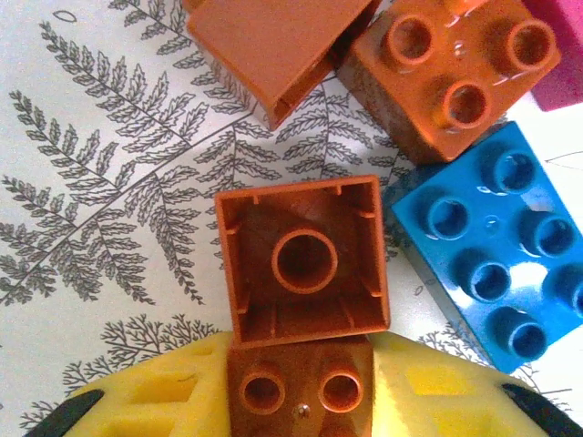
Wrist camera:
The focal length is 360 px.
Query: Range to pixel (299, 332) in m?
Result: I'd estimate 0.072 m.
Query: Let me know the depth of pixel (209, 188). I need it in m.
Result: That's 0.090 m.
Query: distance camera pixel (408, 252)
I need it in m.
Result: I'd estimate 0.087 m.
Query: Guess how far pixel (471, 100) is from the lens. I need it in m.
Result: It's roughly 0.070 m from the lens.
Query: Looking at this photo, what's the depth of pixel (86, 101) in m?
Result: Roughly 0.087 m from the viewpoint.
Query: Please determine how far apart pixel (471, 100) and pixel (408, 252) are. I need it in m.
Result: 0.037 m
